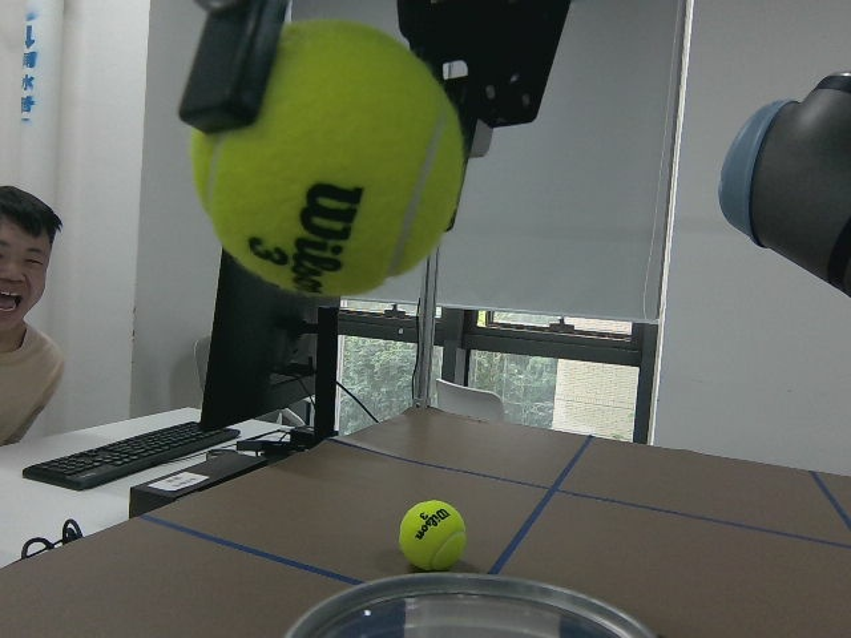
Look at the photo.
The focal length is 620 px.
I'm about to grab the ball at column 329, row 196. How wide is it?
0.06 m
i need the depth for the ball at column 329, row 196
0.13 m
